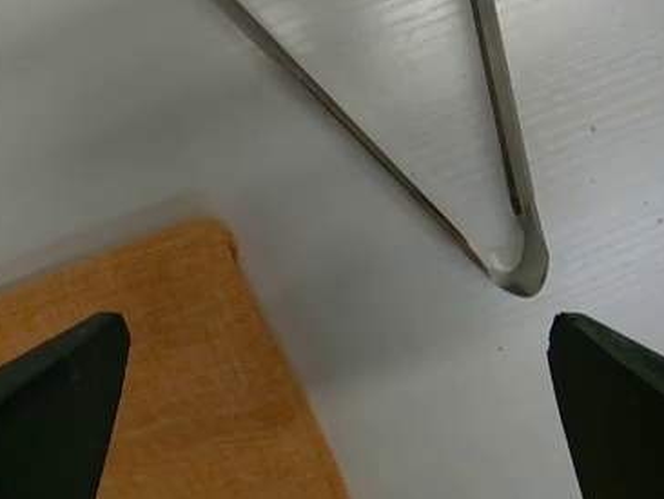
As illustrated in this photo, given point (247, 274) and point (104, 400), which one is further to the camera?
point (247, 274)

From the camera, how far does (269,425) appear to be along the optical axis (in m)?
0.27

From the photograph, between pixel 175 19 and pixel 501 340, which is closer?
pixel 175 19

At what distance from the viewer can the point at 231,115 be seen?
0.24 meters

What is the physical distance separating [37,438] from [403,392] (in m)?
0.18

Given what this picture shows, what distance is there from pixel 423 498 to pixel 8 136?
0.679 ft

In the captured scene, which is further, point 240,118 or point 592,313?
point 592,313

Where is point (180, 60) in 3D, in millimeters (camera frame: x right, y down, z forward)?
(-50, -63, 237)

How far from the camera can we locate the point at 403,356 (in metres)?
0.27

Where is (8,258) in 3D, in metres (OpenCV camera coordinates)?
(-0.116, 0.003, 0.258)

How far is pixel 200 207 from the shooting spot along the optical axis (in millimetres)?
252

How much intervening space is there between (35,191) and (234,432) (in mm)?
112

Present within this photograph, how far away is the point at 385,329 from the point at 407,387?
0.03m

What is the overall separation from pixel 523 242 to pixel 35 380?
18.8 centimetres

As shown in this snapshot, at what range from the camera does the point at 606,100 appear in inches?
9.47

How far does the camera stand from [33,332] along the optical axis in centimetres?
24.6

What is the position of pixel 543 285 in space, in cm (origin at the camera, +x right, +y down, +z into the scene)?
(7.8, 1.3, 26.1)

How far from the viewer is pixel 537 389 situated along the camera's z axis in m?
0.27

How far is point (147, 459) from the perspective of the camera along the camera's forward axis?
270 millimetres

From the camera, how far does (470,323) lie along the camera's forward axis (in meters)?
0.27

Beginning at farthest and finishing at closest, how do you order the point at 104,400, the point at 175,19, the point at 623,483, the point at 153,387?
the point at 153,387
the point at 175,19
the point at 104,400
the point at 623,483

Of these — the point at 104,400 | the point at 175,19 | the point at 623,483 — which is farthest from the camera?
the point at 175,19

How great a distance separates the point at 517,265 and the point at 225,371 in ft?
0.37
